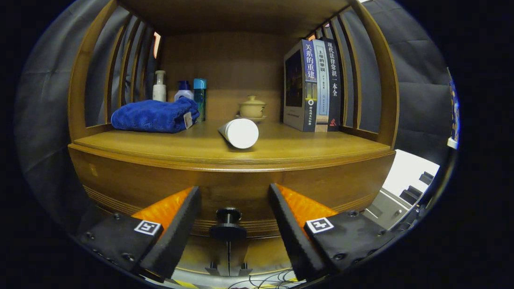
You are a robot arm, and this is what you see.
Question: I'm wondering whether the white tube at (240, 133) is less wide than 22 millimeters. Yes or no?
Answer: No.

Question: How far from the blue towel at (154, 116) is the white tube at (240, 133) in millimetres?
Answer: 206

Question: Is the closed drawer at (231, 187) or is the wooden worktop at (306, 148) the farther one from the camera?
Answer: wooden worktop

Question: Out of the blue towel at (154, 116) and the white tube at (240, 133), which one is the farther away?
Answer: blue towel

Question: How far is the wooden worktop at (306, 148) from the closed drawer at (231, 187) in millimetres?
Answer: 126

